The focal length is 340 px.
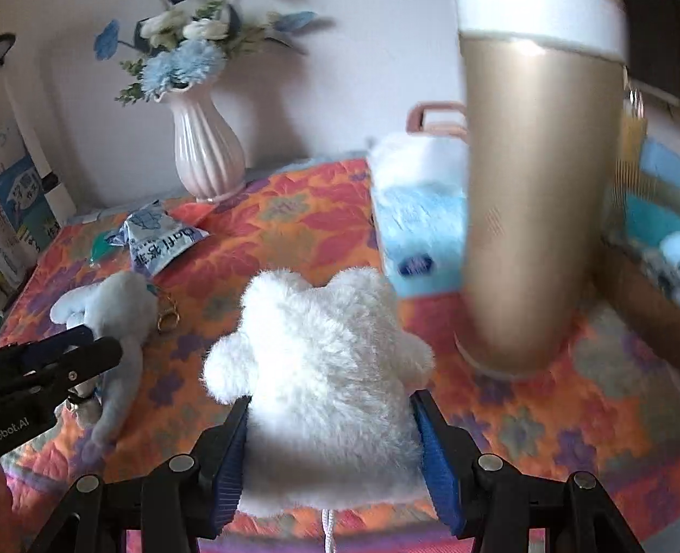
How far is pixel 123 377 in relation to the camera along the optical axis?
17.7cm

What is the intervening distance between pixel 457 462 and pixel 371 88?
501 millimetres

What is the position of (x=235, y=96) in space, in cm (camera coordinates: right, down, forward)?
(-15.8, -28.4, 45.1)

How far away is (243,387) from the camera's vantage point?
0.344 feet

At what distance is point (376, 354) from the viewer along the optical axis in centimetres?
10.5

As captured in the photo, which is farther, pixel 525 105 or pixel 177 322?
pixel 177 322

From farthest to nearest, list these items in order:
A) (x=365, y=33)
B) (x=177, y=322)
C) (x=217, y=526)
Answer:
1. (x=365, y=33)
2. (x=177, y=322)
3. (x=217, y=526)

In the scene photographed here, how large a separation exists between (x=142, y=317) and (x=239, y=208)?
212 mm

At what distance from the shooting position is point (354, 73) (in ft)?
1.417

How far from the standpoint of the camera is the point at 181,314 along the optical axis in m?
0.259

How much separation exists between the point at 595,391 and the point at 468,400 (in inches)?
3.26

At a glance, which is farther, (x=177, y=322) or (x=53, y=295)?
(x=53, y=295)

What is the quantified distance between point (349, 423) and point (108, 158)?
65.1 cm

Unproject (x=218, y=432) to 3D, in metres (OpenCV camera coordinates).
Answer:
(-0.035, 0.044, 0.084)

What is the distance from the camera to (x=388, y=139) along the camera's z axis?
0.177m

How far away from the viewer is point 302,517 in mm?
126

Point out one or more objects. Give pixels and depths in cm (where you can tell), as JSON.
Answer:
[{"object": "snack packet", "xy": [159, 242], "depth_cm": 30.3}, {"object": "blue tissue pack", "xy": [420, 231], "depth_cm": 19.7}, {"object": "key ring", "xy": [168, 315]}, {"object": "fluffy white plush toy", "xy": [322, 362], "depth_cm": 10.0}, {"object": "tall gold canister", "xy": [540, 171], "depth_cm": 10.1}]

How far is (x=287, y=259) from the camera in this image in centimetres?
29.3
